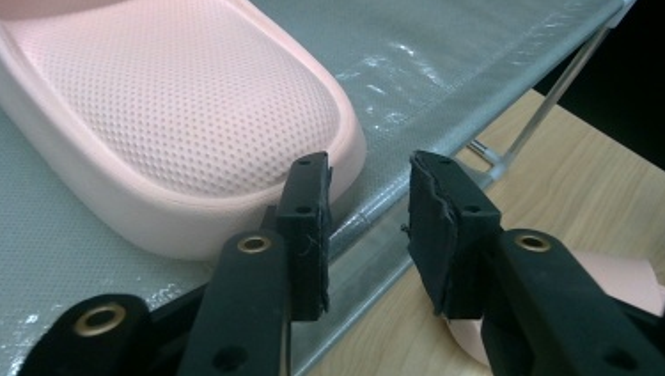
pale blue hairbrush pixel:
no pale blue hairbrush in view
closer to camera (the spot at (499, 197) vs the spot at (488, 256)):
the spot at (488, 256)
